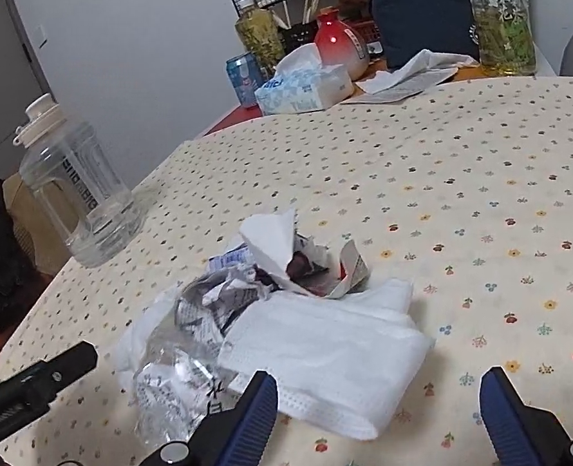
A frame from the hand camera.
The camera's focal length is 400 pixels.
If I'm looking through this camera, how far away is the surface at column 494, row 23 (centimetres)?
44.2 centimetres
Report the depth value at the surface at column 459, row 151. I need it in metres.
0.351 metres
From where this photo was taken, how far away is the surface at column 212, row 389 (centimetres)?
16.1 centimetres
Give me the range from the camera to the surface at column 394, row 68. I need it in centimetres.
63.9 centimetres
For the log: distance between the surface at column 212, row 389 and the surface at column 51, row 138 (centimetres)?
41.0 centimetres
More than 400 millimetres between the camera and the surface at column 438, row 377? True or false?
False
